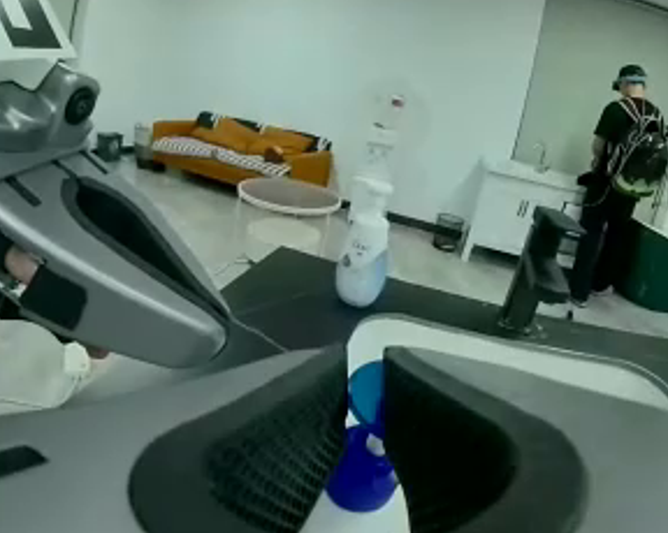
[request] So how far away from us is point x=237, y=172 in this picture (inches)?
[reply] 117.1 in.
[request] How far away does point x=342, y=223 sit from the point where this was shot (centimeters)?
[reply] 321.4 cm.
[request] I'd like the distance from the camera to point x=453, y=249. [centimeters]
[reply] 295.1 cm.
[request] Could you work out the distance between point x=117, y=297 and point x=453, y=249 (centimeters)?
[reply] 304.6 cm.
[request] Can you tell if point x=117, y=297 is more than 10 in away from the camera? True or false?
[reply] False.
